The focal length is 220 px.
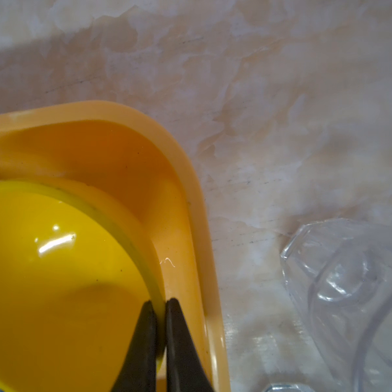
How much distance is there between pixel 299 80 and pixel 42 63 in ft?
0.634

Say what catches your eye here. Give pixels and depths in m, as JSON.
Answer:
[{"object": "yellow bowl", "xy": [33, 288], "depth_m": 0.116}]

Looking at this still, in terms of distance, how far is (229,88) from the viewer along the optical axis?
16.0cm

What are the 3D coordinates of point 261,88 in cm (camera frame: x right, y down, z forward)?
(4.4, -7.1, 16.1)

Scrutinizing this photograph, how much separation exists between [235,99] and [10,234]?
6.36 inches

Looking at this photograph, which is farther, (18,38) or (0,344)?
(18,38)

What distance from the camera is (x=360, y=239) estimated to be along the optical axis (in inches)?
6.82

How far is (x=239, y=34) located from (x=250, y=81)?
3.2 cm

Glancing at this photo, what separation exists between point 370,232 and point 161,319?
16.0 cm

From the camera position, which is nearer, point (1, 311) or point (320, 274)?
point (1, 311)

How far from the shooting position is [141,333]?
0.072 metres

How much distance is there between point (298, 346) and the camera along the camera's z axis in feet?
0.596

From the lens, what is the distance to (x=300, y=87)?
16.1cm

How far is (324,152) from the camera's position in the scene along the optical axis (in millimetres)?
166

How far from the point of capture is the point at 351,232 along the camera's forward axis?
0.566 ft

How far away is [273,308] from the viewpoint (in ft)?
0.585

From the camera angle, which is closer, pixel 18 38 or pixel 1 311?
pixel 1 311

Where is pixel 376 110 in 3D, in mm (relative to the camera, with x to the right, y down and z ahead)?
(117, -53, 164)
